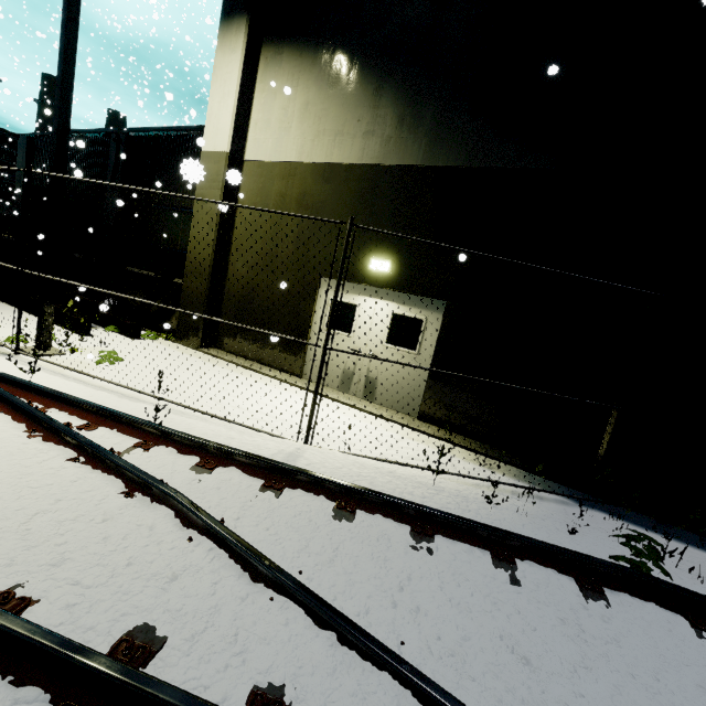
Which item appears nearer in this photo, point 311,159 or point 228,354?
point 311,159

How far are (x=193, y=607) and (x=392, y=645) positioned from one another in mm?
1196

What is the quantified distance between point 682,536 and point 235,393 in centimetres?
722

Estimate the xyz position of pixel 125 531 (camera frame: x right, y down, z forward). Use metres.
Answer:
(-1.65, 1.29, 2.56)

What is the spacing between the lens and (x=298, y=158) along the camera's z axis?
835 centimetres

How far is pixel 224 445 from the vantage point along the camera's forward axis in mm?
3723

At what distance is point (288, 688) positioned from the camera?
5.73 ft

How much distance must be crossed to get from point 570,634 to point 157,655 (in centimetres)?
263

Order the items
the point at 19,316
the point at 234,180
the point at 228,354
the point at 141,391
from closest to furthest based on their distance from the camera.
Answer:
the point at 234,180, the point at 141,391, the point at 19,316, the point at 228,354

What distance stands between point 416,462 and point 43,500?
14.1 feet

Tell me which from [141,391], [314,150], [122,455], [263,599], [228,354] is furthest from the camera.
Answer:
[228,354]

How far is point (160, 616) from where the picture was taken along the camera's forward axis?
1.97 m

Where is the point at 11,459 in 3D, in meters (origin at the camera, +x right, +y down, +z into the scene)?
(-3.02, 0.94, 3.12)

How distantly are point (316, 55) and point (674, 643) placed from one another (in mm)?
10887

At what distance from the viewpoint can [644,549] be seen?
139 inches

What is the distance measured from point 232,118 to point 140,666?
10164mm

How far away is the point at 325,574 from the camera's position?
100 inches

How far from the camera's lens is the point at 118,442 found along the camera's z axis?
3.69m

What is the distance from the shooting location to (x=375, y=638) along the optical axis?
2.00 m

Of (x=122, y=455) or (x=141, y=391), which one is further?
(x=141, y=391)

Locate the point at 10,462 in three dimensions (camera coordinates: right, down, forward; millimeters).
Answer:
(-2992, 959, 3084)

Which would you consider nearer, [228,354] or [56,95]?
[56,95]

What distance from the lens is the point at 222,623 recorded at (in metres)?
2.02
